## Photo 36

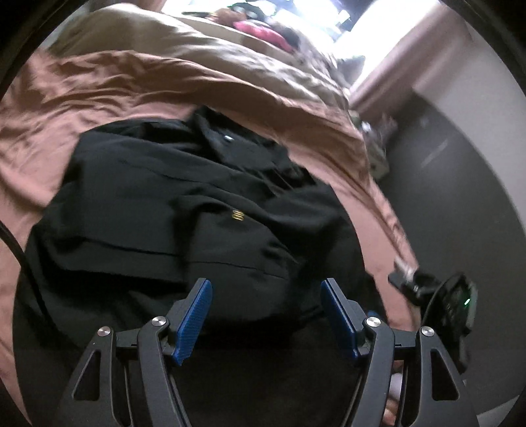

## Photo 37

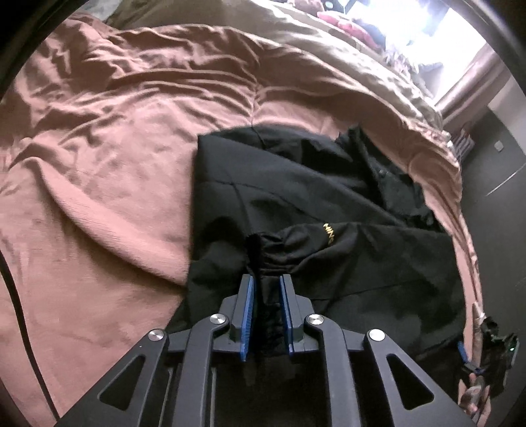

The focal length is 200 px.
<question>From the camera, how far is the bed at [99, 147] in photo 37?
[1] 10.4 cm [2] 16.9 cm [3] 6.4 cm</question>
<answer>2</answer>
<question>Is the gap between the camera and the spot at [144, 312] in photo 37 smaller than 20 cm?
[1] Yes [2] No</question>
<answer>1</answer>
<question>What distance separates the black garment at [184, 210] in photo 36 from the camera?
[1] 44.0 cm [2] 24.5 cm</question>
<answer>2</answer>
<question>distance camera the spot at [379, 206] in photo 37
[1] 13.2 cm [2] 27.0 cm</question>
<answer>2</answer>
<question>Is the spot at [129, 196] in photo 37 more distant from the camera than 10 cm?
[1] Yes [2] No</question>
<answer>1</answer>
